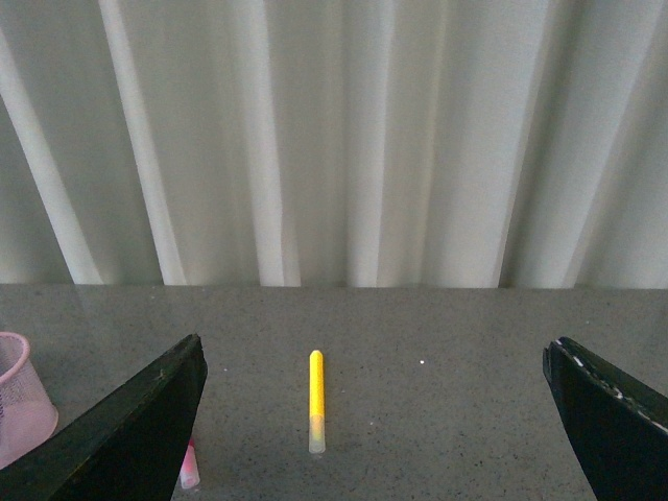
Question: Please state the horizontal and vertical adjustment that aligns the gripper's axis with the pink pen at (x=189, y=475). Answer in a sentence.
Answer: To line the gripper up with the pink pen at (x=189, y=475) in its own frame, it should move 13.8cm left and 28.5cm down.

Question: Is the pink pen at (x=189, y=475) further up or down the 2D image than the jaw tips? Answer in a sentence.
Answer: In the 2D image, the pink pen at (x=189, y=475) appears further down.

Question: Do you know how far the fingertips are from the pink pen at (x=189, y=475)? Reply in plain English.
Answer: Straight-line range from the fingertips to the pink pen at (x=189, y=475): 34.8cm.

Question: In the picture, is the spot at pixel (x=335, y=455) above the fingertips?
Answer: No.

